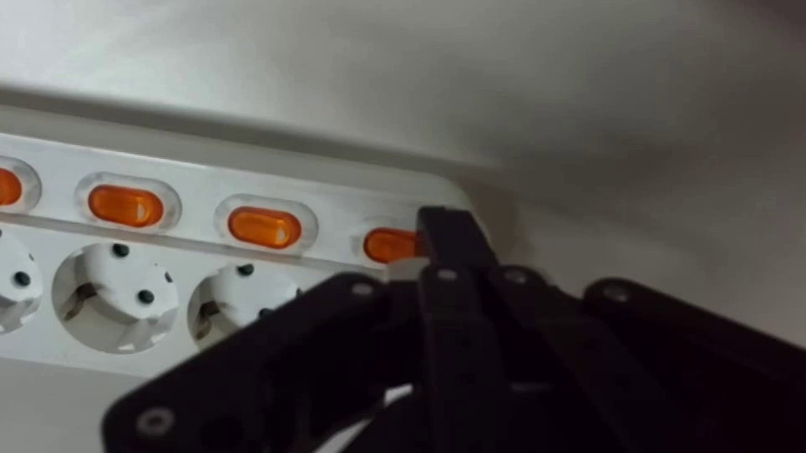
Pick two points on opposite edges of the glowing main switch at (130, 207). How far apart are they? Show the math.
Physical size ≈ 2.3 cm
Edge pixels: (88, 201), (163, 212)
Size in the image = √((163 − 88)² + (212 − 201)²) = 76 px
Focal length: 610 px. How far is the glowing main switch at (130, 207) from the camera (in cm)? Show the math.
Distance = focal length × physical size ÷ size in the image = 610 × 2.3 ÷ 76 = 18.5 cm
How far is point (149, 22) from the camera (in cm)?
20.3
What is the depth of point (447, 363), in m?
0.093
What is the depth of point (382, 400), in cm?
12.5
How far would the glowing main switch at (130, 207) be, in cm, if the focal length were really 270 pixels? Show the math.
Distance = focal length × physical size ÷ size in the image = 270 × 2.3 ÷ 76 = 8.2 cm
